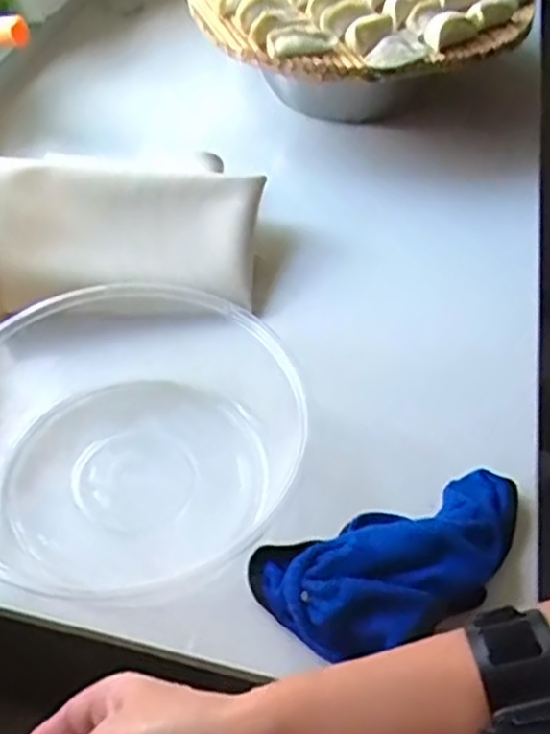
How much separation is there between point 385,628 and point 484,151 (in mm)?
568

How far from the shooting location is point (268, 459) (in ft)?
1.707

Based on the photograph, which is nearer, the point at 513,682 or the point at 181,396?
the point at 513,682

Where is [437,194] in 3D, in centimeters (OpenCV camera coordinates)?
(18.5, -19.7, 84.6)

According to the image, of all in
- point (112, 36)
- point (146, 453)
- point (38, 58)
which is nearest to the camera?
point (146, 453)

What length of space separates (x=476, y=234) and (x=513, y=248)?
0.147 feet

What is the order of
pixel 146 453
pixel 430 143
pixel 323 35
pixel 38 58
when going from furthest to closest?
1. pixel 38 58
2. pixel 430 143
3. pixel 323 35
4. pixel 146 453

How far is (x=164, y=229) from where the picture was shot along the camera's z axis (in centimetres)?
63.2

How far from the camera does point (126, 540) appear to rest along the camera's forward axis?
482 millimetres

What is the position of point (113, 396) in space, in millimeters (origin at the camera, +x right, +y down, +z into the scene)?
(-123, 23, 558)

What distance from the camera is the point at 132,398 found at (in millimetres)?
557

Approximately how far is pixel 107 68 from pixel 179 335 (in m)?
0.651

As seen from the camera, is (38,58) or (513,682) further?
(38,58)

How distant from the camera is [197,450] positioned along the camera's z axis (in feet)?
1.736

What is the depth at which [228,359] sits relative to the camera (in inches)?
22.03

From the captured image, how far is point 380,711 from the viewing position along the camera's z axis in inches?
12.52

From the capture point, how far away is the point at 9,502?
48.9 centimetres

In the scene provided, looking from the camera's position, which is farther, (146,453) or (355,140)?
(355,140)

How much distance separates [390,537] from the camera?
0.431 meters

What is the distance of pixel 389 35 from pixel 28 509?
52.8cm

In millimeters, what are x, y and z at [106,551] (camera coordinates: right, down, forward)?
(-110, 120, 476)

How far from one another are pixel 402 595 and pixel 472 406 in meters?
0.683

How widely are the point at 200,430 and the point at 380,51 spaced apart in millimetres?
394
